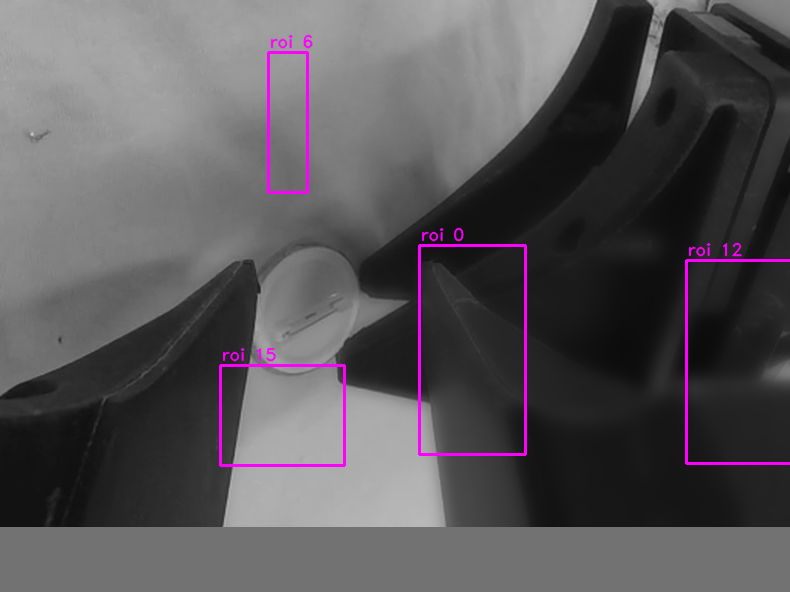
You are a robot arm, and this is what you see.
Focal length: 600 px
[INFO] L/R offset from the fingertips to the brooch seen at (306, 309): Left 1.1 cm
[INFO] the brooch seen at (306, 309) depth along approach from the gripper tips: 1.5 cm
